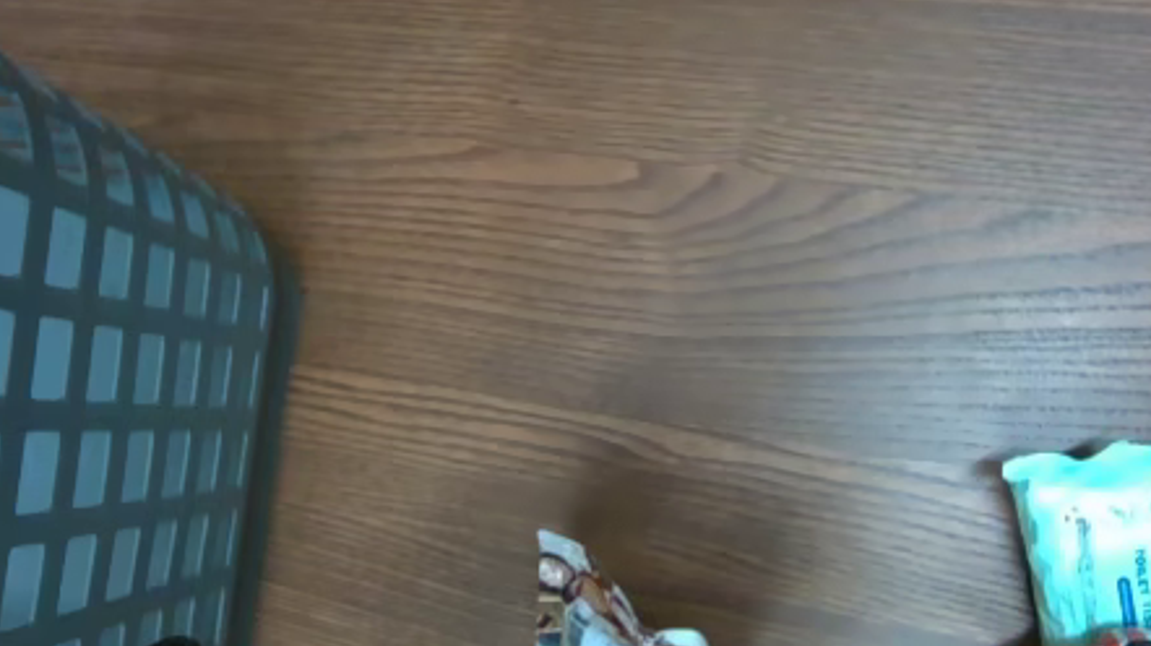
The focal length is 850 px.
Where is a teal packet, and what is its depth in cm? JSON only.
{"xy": [1121, 509], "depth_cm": 32.4}
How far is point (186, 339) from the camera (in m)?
0.325
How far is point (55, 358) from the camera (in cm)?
26.2
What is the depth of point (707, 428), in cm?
39.0
